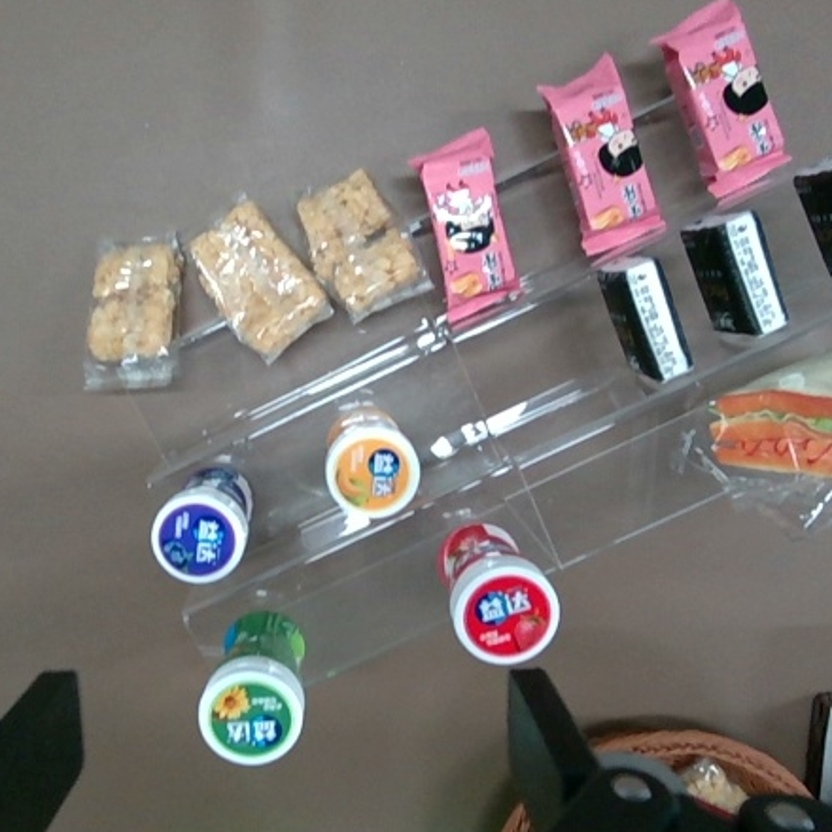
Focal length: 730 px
Query: What's the distance to the green gum at (254, 691) from the camera position in centimeters?
Result: 37.8 cm.
Query: Which way, up or down in the wrist camera picture, should the jaws move so they point straight at the green gum at (254, 691)?
Result: Down.
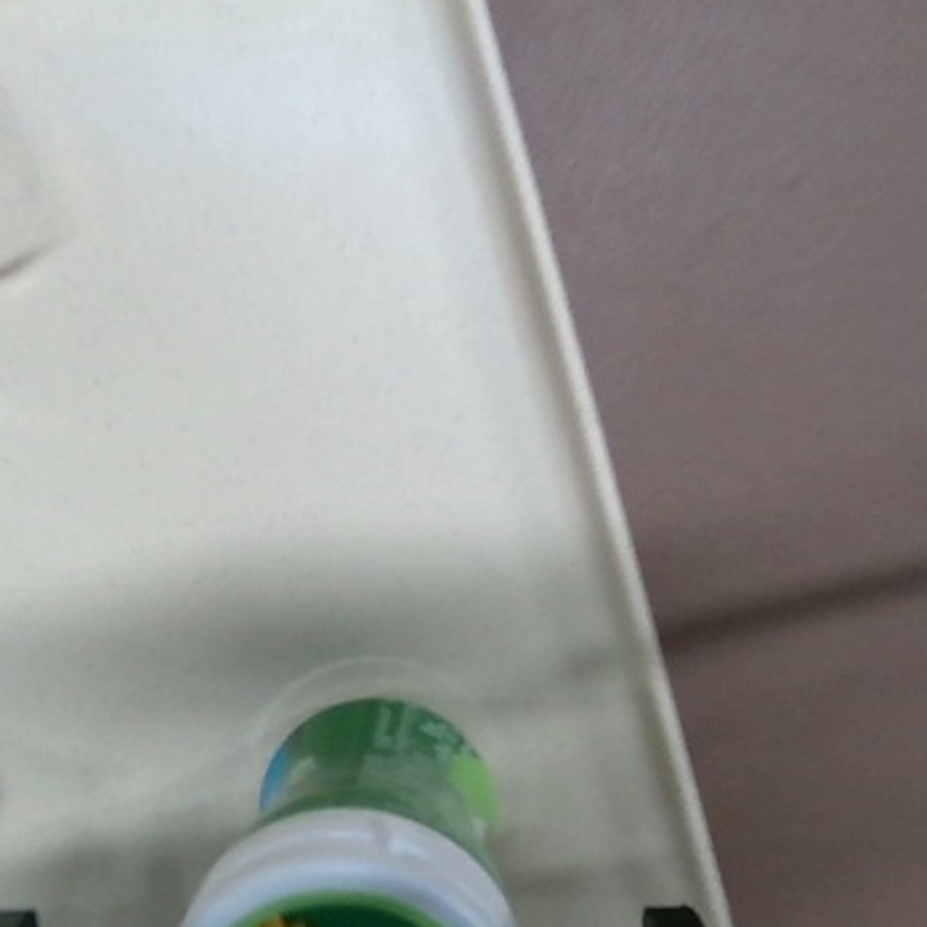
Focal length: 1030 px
Query: What's the distance to the tray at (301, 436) from the camera position in centimeters?
Result: 21.5 cm.
Query: Which way, up or down in the wrist camera picture, should the jaws move so they point straight at the tray?
Result: Up.
